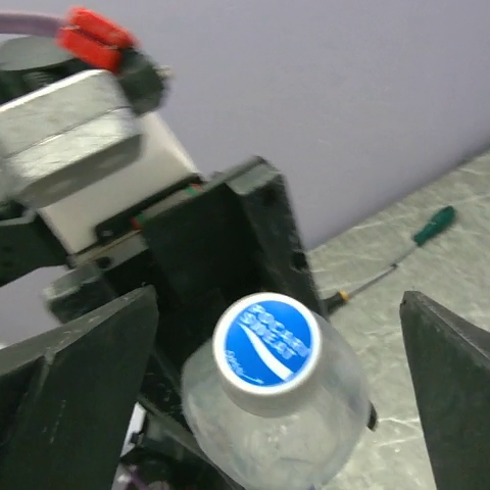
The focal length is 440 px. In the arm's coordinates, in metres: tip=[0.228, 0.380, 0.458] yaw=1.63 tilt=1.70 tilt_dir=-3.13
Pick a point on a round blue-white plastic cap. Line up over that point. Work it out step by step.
Round blue-white plastic cap: at (265, 332)
Spot straight below the gripper: below the image
Gap right in the image: about 0.004 m
Gap up in the image: about -0.025 m, ignoring height (the point only appears above the landing spot because of the viewpoint)
Image right, in the arm's axes = (cos(yaw), sin(yaw)) = (cos(1.63), sin(1.63)) = (-0.059, 0.998)
Image up, in the arm's axes = (-sin(yaw), cos(yaw)) = (-0.998, -0.059)
Move = gap right * image right + gap up * image up = 0.004 * (-0.059, 0.998) + (-0.025) * (-0.998, -0.059) = (0.025, 0.005) m
New position = tip + move = (0.228, 0.380) + (0.025, 0.005) = (0.253, 0.385) m
Length of the move = sqrt(0.025^2 + 0.005^2) = 0.025 m
Already lined up (within 0.02 m)? 0.025 >= 0.02, so no
